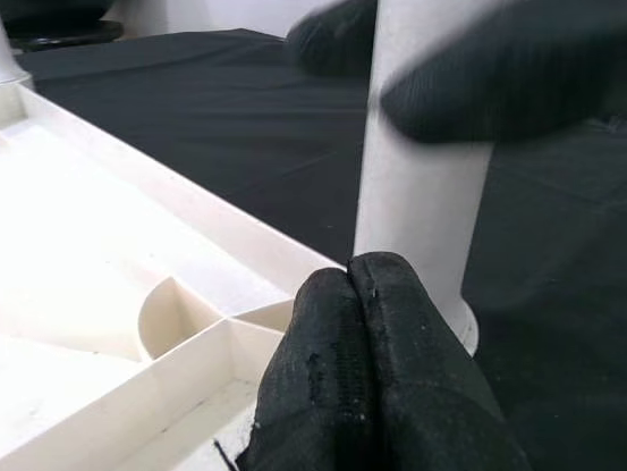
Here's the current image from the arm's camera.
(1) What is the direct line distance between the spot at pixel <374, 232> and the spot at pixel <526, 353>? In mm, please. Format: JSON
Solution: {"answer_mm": 98}
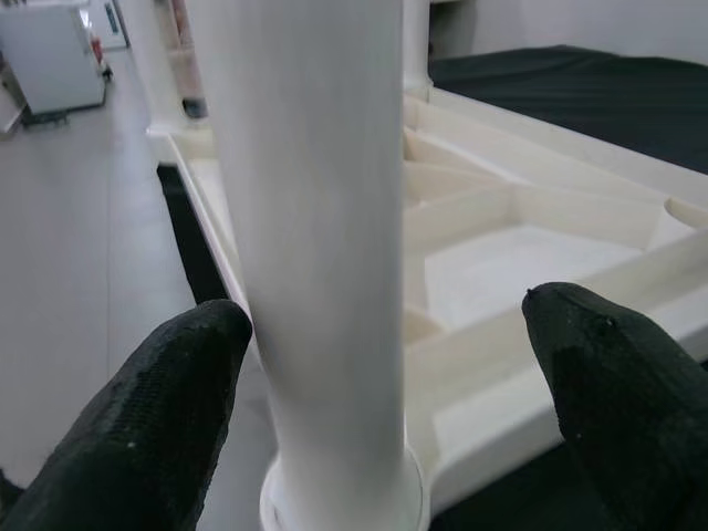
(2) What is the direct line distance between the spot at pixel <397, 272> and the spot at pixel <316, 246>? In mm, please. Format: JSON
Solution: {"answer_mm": 19}
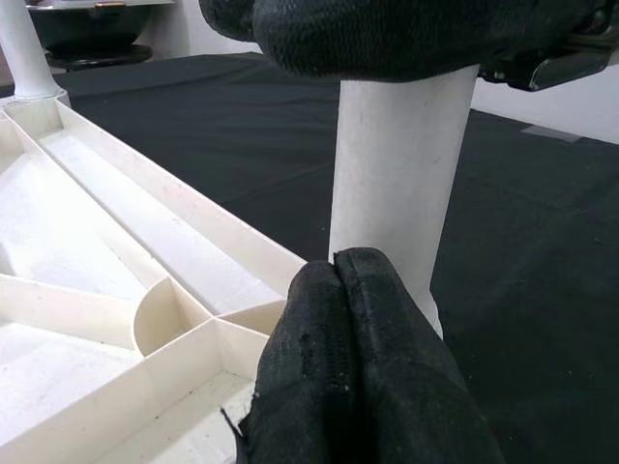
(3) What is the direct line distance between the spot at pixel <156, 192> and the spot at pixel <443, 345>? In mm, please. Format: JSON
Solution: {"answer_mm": 256}
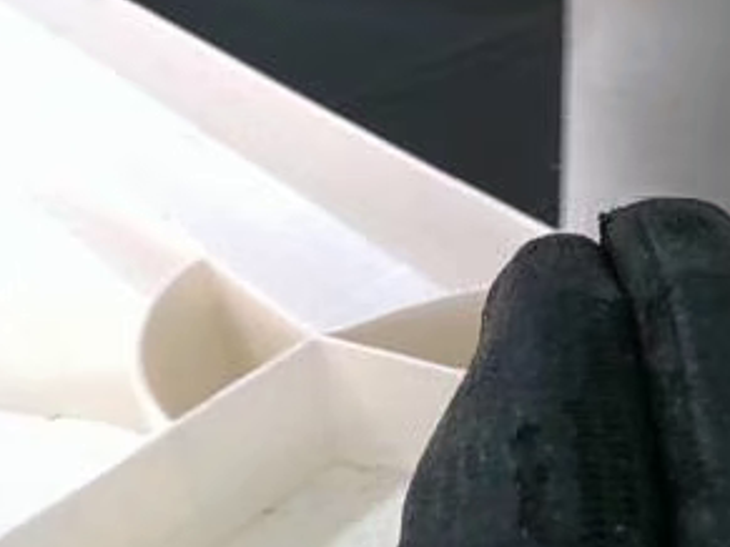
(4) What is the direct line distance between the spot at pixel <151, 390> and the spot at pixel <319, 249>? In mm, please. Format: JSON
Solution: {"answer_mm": 66}
